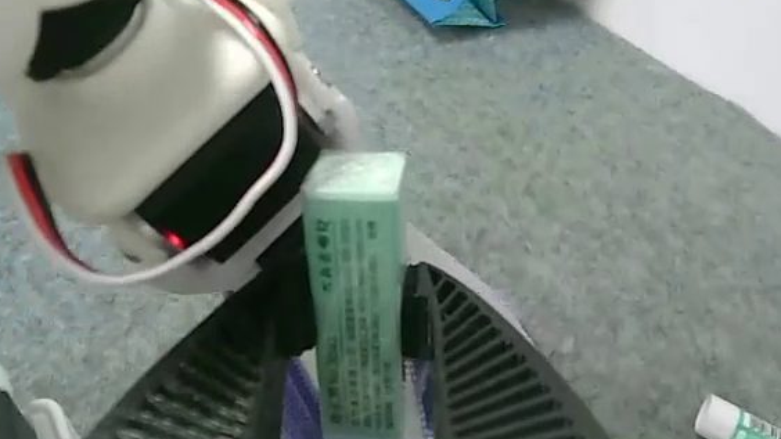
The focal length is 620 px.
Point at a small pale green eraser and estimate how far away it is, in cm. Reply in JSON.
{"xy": [353, 222], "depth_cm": 10.3}
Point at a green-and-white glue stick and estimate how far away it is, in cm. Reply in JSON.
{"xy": [726, 424], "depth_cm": 27.8}
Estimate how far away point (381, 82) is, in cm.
47.0
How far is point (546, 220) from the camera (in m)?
0.379
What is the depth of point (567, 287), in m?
0.345
